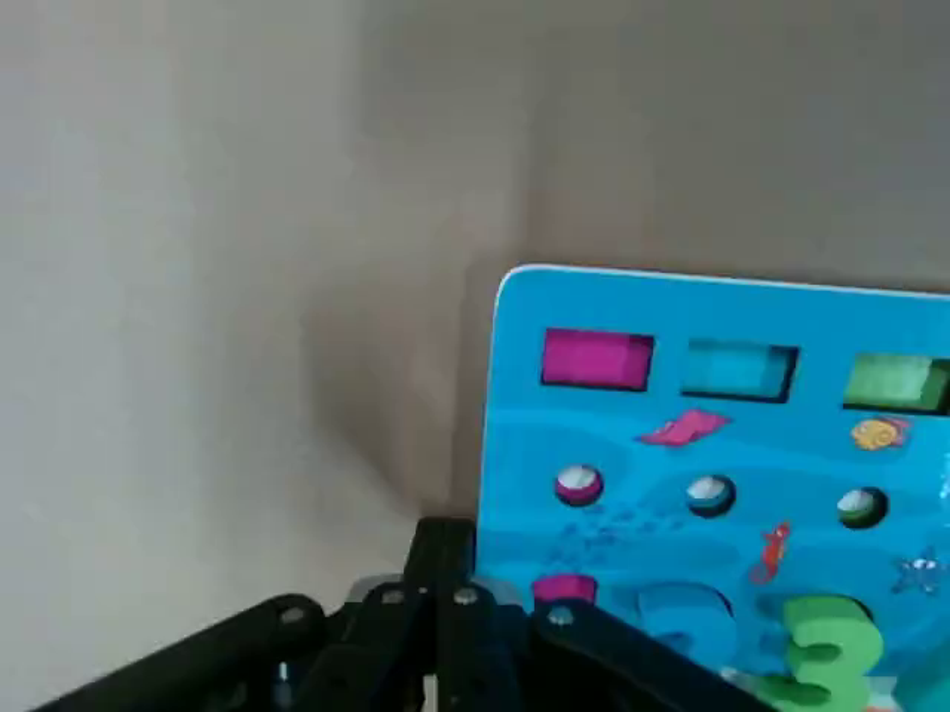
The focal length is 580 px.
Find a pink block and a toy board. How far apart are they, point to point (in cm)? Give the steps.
Pink block: pixel (601, 359), depth ≈ 12.8 cm
Toy board: pixel (717, 460), depth ≈ 13.4 cm
Difference across the image ≈ 3.7 cm
Depth difference = 13.4 - 12.8 = 0.6 cm
Total distance = √(difference across the image² + depth difference²) = √(3.7² + 0.6²) = 3.7 cm
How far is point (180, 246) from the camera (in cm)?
13.5
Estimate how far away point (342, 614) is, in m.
0.107
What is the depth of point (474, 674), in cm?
8.0
